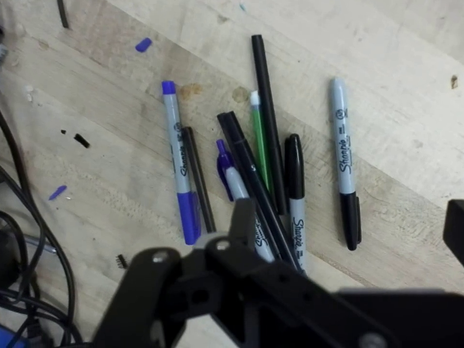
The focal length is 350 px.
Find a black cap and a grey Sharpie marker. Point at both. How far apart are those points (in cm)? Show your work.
Black cap: at (294, 160), depth: about 26.8 cm
Grey Sharpie marker: at (350, 204), depth: about 27.1 cm
Gap across the image: about 5.5 cm
Depth gap = 27.1 - 26.8 = 0.3 cm
Straight-line distance = sqrt(gap across the image^2 + depth gap^2) = sqrt(5.5^2 + 0.3^2) = 5.5 cm
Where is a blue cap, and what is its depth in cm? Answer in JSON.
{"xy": [167, 83], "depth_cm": 26.6}
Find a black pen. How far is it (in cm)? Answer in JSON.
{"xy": [187, 131], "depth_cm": 27.9}
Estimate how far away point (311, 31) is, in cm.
24.8
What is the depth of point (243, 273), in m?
0.094
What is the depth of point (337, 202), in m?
0.285
